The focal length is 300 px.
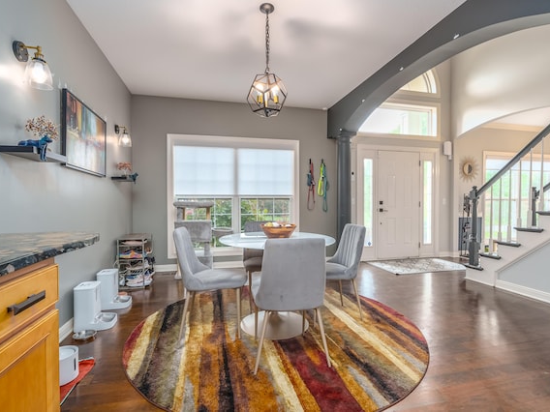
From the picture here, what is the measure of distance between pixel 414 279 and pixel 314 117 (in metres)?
2.99

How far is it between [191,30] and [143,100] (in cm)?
205

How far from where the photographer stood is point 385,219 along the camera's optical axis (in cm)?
543

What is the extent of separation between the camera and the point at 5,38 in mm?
1725

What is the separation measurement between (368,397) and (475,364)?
883 millimetres

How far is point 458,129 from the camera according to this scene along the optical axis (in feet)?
17.9

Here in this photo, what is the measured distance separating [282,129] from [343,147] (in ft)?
3.43

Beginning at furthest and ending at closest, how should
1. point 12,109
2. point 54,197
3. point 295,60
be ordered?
point 295,60 > point 54,197 > point 12,109

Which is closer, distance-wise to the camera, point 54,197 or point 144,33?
point 54,197

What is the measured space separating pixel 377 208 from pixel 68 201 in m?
4.59

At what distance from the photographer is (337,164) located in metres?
5.10

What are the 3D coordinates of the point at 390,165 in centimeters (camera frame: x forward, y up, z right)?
(544, 74, 211)

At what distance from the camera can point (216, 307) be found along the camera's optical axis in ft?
10.2

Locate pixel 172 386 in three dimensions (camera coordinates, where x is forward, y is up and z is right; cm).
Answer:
(174, -104, -59)

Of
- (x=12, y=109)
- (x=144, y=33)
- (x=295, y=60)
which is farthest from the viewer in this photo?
(x=295, y=60)

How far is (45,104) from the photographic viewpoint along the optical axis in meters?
2.17

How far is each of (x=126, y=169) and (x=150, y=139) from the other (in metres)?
0.86

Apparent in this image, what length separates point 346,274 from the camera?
103 inches

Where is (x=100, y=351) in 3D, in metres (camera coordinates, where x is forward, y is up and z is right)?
(2.17, -1.04, -1.25)

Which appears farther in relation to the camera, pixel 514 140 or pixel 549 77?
pixel 514 140

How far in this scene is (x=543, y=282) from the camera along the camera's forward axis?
3.22 m

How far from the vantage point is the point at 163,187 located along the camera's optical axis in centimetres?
458

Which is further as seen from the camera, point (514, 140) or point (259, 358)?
point (514, 140)
